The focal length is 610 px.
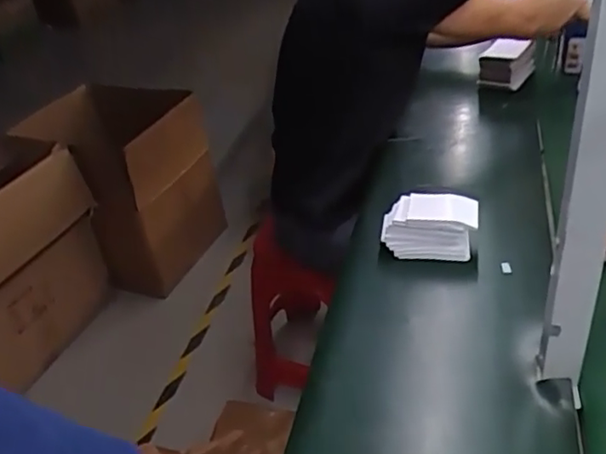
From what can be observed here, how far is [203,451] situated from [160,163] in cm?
87.4

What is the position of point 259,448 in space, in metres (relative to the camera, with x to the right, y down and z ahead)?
(-0.094, 0.477, 1.308)

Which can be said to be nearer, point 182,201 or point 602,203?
point 602,203

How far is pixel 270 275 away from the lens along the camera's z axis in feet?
4.742

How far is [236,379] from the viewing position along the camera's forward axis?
1669 mm

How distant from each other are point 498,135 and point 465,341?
0.563 metres

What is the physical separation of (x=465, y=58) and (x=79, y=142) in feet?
3.480

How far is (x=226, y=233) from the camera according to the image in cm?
200.1

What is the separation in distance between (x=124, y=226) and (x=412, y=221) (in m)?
1.226

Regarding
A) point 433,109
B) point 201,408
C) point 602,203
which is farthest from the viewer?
point 201,408

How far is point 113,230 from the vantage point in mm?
1866

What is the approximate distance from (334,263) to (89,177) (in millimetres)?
848

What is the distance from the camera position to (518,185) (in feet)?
3.196

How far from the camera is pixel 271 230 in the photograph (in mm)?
1396

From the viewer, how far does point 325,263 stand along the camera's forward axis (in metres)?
1.342

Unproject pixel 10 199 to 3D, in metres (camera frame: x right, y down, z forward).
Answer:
(-0.750, -0.071, 1.587)

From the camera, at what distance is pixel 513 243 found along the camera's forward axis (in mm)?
870

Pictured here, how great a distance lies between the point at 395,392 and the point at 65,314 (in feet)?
4.196

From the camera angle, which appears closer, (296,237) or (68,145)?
(296,237)

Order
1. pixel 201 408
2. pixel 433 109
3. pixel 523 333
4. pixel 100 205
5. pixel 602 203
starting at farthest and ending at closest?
pixel 100 205 → pixel 201 408 → pixel 433 109 → pixel 523 333 → pixel 602 203

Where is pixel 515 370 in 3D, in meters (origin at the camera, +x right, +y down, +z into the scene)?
(0.253, 0.171, 0.713)

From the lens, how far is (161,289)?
6.370 feet

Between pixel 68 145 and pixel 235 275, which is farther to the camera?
pixel 235 275
